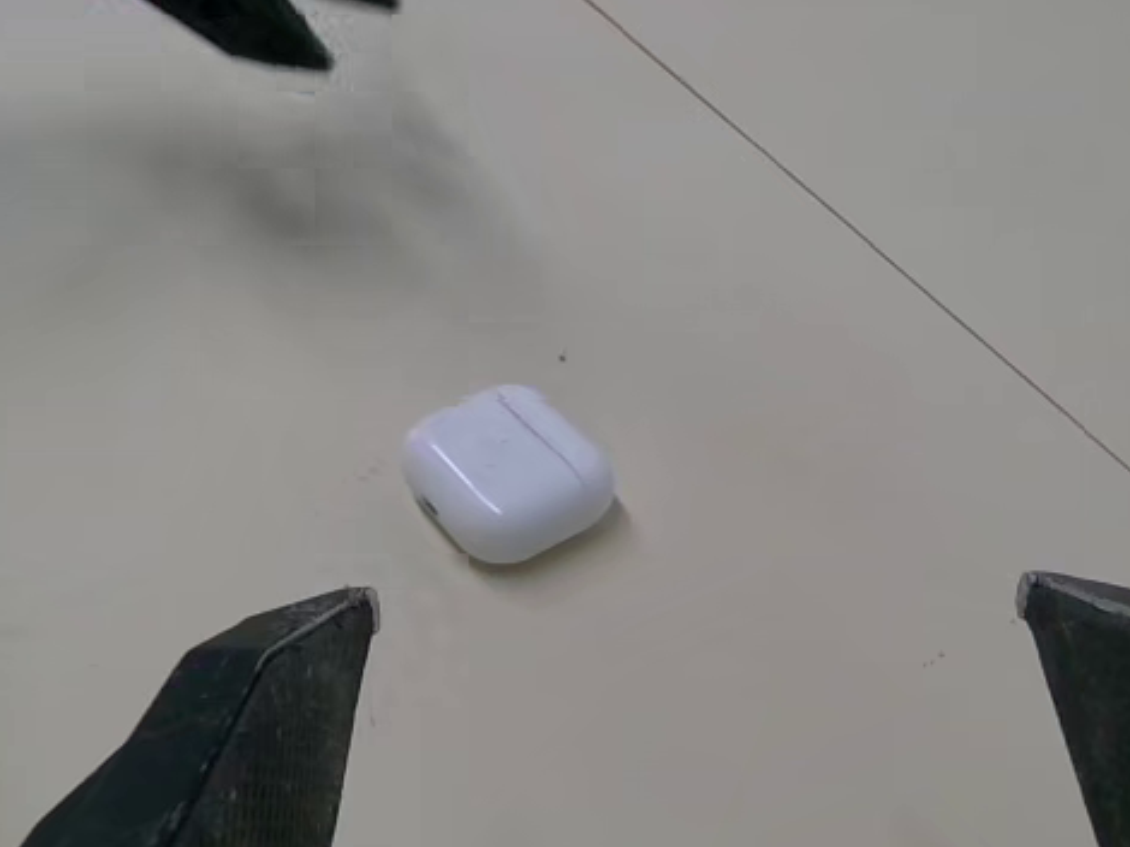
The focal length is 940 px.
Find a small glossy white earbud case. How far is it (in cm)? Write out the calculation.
Pixel: (503, 468)
Edge pixels: (429, 513), (584, 435)
Size in pixels = √((584 - 429)² + (513 - 435)²) = 174 px
True size ≈ 4.3 cm
Depth = focal length · true size / size in pixels = 940 · 4.3 / 174 = 23.2 cm
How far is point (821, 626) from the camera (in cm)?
22.3
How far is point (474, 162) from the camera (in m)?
0.376
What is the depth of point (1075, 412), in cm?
28.8
